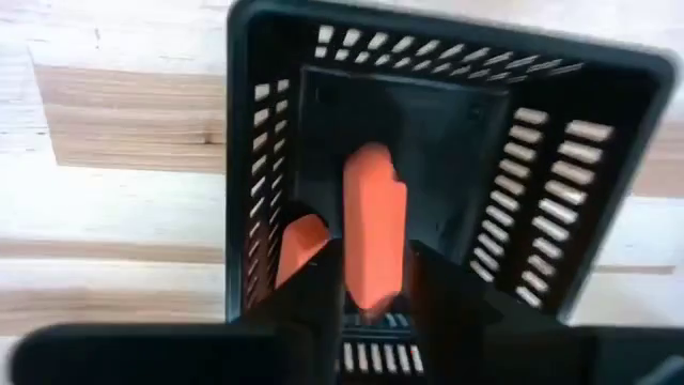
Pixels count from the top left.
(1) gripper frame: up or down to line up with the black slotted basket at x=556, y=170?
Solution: up
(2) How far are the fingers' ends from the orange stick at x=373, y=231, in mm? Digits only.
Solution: 7
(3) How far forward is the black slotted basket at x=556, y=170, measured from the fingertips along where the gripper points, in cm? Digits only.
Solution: 1.4
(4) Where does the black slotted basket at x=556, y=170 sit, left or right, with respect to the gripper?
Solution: right
